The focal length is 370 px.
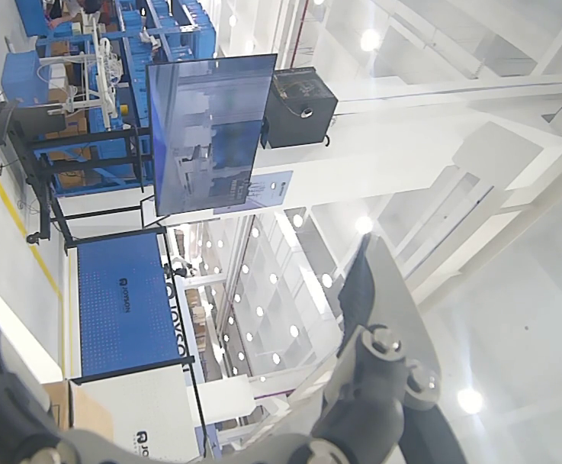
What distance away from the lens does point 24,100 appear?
7.281ft

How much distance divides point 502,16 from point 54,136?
470.4 cm

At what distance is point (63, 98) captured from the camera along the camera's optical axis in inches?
93.77

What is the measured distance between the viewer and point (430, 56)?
4735mm

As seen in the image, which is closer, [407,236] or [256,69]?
[256,69]

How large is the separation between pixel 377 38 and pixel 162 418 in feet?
16.41

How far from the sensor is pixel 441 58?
4613mm

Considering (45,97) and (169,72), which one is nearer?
(169,72)

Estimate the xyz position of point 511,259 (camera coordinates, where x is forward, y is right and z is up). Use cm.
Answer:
(483.9, 260.0, -30.6)

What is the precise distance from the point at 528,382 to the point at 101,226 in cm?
513.4

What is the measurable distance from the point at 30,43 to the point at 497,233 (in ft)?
18.53

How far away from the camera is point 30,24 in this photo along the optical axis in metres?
3.04

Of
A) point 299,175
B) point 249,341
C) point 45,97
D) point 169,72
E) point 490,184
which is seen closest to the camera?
point 169,72

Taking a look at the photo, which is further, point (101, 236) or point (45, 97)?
point (101, 236)

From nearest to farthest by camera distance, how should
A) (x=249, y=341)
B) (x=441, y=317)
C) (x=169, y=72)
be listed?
(x=169, y=72)
(x=441, y=317)
(x=249, y=341)

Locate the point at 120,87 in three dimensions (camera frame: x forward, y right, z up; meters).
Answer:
(3.082, -1.431, 1.333)

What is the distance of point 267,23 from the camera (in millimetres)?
5675

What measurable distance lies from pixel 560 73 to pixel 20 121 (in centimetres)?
561.1

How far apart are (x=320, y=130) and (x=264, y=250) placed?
329.1 cm

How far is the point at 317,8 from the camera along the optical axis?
5.41 m

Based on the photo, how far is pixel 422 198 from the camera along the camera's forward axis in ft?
18.44

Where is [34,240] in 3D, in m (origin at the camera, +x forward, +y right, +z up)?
(2.379, -1.802, -0.066)

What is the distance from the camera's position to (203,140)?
8.242 ft
